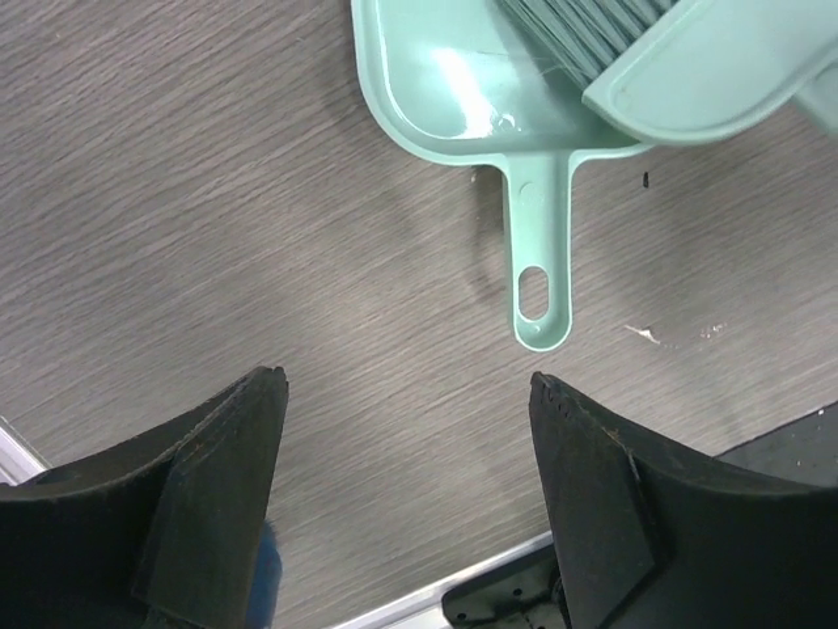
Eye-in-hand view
> What advance is still needed to bring the fingertips level with the dustpan seen at (458, 79)?
5.4 inches
> Along the approach direction, how far must the gripper still advance to reach the brush seen at (707, 66)?
4.0 inches
> How far sideways must you move the gripper to be aligned with the dustpan seen at (458, 79)?
0.8 inches right
> How far across, left or right, is the brush seen at (707, 66) from the jaws?
4.2 inches right
